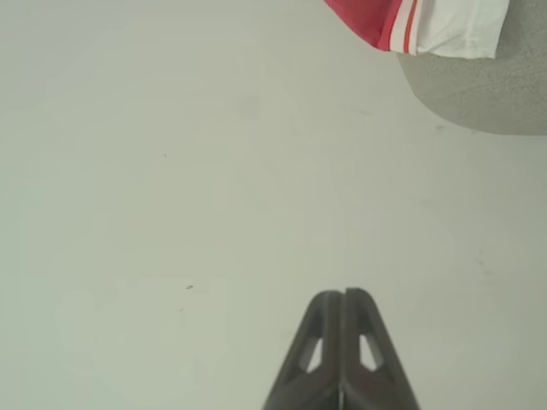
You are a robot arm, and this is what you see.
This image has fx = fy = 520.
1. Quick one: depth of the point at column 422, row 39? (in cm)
The camera is 30.1 cm from the point at column 422, row 39.
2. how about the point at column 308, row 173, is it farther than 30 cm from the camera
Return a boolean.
true
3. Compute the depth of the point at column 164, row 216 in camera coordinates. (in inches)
The camera is 26.3 in from the point at column 164, row 216.
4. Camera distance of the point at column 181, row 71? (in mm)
That's 653 mm.
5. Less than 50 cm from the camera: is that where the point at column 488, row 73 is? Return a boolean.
true
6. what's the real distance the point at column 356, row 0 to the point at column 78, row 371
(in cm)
Close to 58.7 cm.
